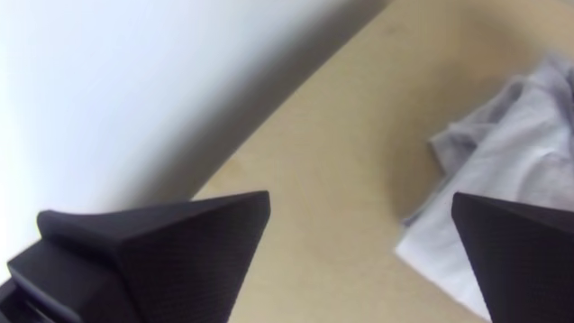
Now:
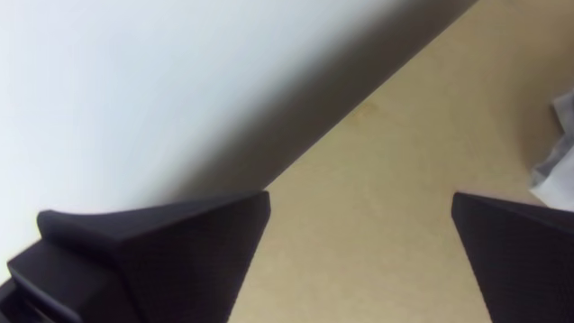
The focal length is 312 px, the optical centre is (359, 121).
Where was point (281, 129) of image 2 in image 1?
[180, 183]
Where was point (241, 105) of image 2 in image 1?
[134, 164]
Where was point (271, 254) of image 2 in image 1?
hidden
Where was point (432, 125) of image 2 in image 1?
[293, 181]
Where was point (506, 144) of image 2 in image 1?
[375, 195]
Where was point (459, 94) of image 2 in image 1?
[323, 143]
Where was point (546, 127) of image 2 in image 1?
[423, 170]
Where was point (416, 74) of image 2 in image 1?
[280, 125]
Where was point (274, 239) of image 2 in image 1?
hidden
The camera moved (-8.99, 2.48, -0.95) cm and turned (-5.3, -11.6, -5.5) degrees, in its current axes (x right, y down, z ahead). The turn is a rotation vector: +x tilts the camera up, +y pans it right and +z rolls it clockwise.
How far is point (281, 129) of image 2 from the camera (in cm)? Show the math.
Same point in image 1: (180, 183)
Lens distortion: too large to triangulate
Depth ≈ 61.7 cm
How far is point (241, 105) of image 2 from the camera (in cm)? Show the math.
Same point in image 1: (134, 164)
Lens distortion: too large to triangulate
Depth ≈ 50.4 cm
